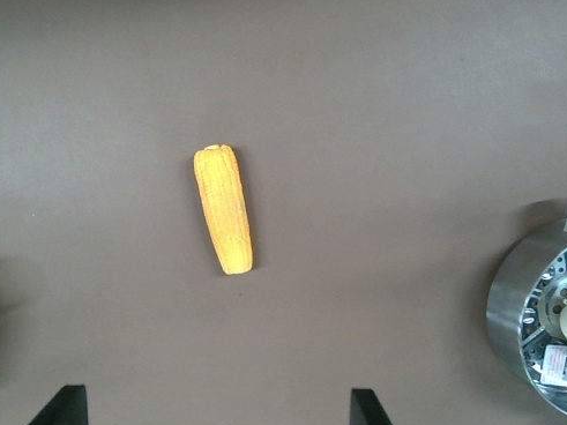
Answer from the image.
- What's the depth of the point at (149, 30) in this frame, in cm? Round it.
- 53cm.
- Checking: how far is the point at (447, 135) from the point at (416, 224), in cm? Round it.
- 11cm.
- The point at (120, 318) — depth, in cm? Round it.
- 57cm.
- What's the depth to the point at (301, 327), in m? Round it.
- 0.58m.
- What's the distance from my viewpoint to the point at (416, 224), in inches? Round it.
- 23in.
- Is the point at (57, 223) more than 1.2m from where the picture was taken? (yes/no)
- No.
